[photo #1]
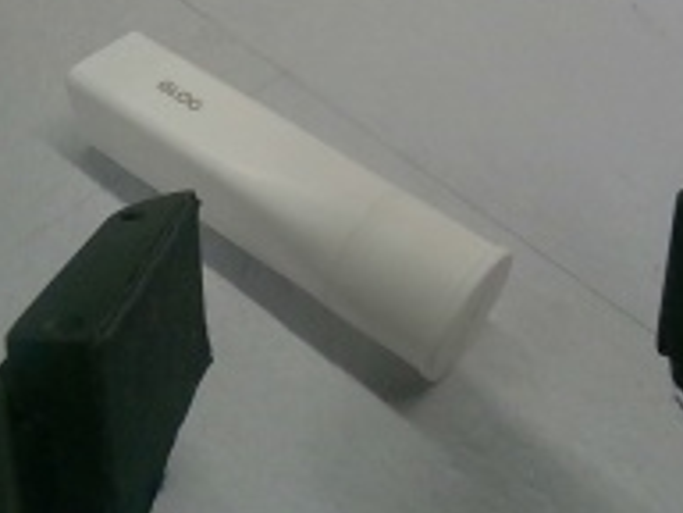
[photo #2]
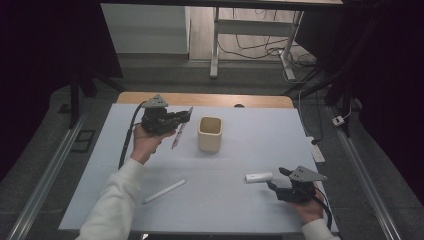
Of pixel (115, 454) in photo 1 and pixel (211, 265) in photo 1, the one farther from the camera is pixel (211, 265) in photo 1.
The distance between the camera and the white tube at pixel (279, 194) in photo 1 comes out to 0.13 m.
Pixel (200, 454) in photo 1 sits 0.13 m from the camera.
